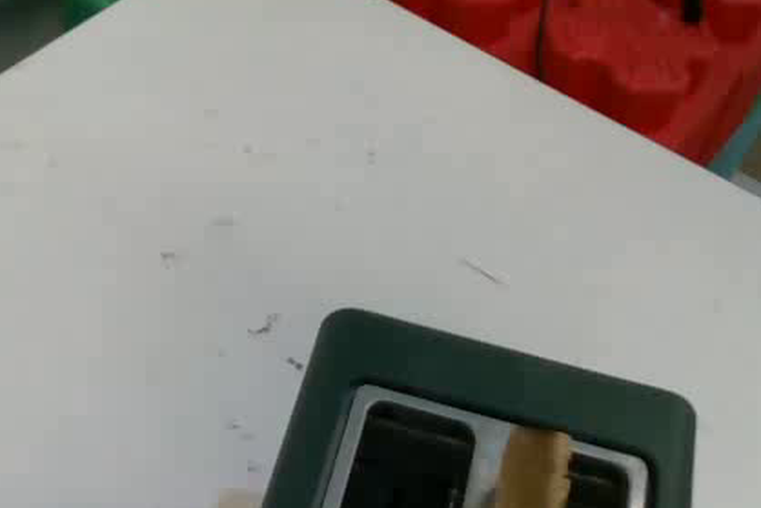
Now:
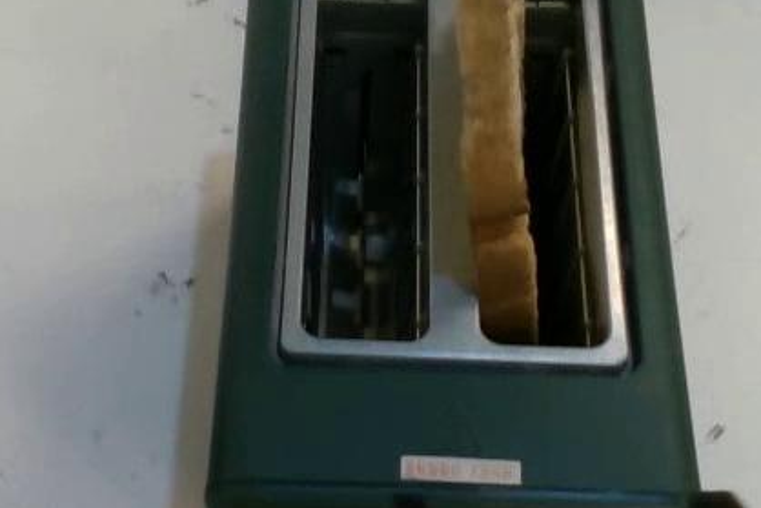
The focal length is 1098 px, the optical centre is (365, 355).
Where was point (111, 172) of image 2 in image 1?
[127, 486]
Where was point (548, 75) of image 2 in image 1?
out of view
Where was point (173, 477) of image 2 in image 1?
out of view
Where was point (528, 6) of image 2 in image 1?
[574, 474]
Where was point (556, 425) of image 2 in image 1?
out of view
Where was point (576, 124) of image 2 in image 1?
out of view
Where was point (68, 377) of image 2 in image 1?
out of view
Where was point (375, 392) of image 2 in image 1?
out of view
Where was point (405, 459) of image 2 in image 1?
out of view
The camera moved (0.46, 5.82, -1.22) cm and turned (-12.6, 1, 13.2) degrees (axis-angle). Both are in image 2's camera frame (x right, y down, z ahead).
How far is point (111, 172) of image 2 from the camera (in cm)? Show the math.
Match in image 1: (127, 486)
Lens distortion: small
Corrected for the turn = (127, 486) rotated by (12.6, -1, -13.2) degrees = (117, 299)
Shift in y = 299 - 172 = 127 px
Pixels from centre = 299 - 355 = -56 px
Depth = (focal length * move down - pixels from centre * move ahead) / shift = (1098 * 5.82 - (-56) * (-1.22)) / 127 = (6390.36 - 68.32) / 127 = 6322.04 / 127 = 49.8 cm
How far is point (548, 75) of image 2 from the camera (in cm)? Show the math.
Match in image 1: out of view, so can't triangulate
Depth ≈ 35.7 cm
